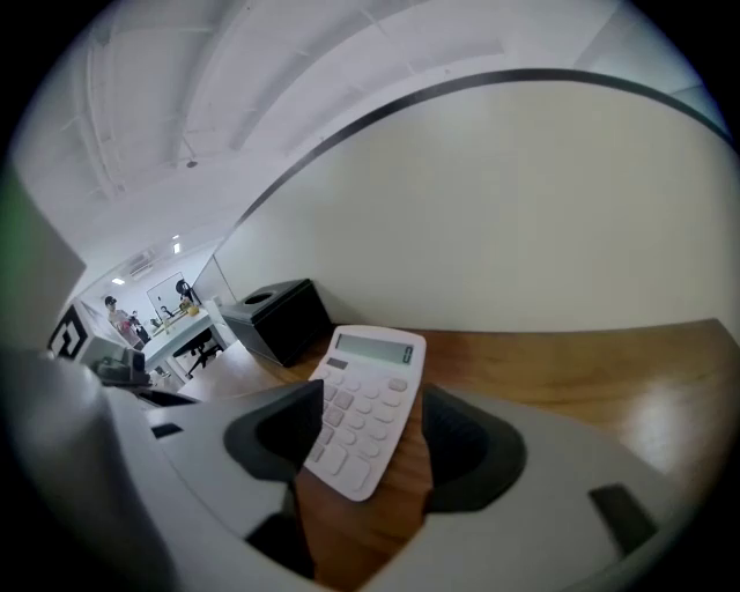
Input: Given point (334, 175) and the calculator at (368, 405), return the one closer to the camera.
Output: The nearer one is the calculator at (368, 405).
Input: So how far is the calculator at (368, 405) from point (487, 168), in m?
Output: 0.233 metres or so.
Input: distance from camera to point (342, 316), in m?
Output: 0.307 metres, roughly.
Input: Point (422, 287) from point (342, 316), distance, in m?
Output: My estimate is 0.159 metres.
Input: Can you tell how far point (450, 342) is from the camera, in m?
Output: Looks like 0.201 metres.
Input: From the camera, how far is point (422, 287), in m?
Output: 0.206 metres, roughly.
Input: From the camera's viewpoint, is point (452, 322) closer in than point (487, 168)? Write 1 for yes and 0 for no.
Output: 0
Input: Measure the straight-line distance from point (323, 207) to point (452, 322). Give it in m.
Output: About 0.226 metres apart.
